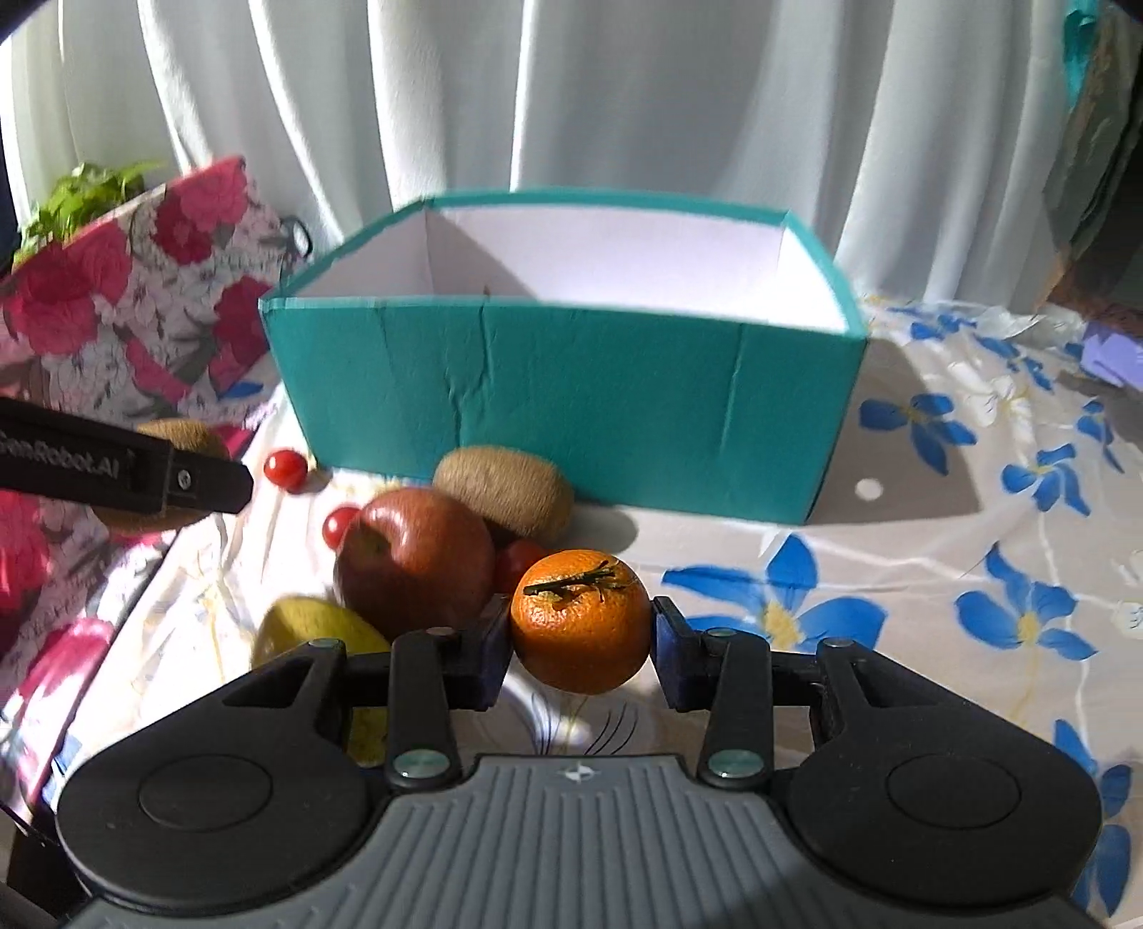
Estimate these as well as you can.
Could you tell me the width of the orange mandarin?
3.2 cm.
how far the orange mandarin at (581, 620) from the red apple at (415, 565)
9.6 cm.
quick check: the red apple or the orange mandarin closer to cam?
The orange mandarin.
